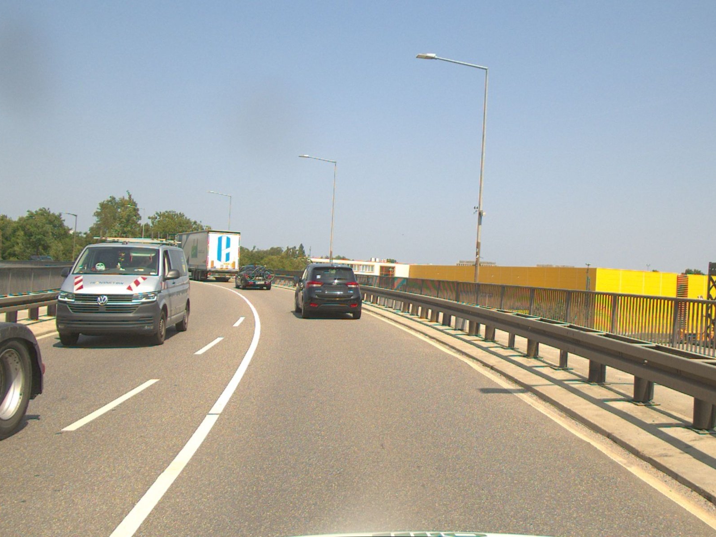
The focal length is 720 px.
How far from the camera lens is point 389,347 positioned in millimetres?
13570

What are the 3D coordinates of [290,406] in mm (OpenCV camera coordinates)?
(-726, 1413, 7842)

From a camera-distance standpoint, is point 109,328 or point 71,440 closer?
point 71,440

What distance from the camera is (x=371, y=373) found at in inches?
401

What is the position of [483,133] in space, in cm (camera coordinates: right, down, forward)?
(455, -466, 2593)

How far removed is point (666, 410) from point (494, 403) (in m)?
1.79

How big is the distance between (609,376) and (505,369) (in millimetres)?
1631

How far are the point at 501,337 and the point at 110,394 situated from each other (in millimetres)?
8509

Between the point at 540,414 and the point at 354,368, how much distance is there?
385 cm

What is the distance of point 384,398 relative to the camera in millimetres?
8207

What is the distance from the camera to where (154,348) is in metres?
13.3

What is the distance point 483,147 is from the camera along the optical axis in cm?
2600

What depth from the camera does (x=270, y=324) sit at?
19370mm

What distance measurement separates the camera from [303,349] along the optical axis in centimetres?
1330

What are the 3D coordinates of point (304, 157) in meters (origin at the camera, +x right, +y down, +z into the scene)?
(-3.69, -7.34, 50.44)

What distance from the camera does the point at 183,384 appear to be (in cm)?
920

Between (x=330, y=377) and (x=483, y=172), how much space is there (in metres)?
17.5

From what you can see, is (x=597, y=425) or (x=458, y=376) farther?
(x=458, y=376)

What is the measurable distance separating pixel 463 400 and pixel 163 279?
8.32m

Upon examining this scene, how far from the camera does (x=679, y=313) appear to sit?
12388mm

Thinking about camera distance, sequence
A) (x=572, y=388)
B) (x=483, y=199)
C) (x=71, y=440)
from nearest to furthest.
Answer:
(x=71, y=440)
(x=572, y=388)
(x=483, y=199)

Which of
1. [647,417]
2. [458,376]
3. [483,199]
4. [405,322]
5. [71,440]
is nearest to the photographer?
[71,440]

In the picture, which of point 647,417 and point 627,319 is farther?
point 627,319
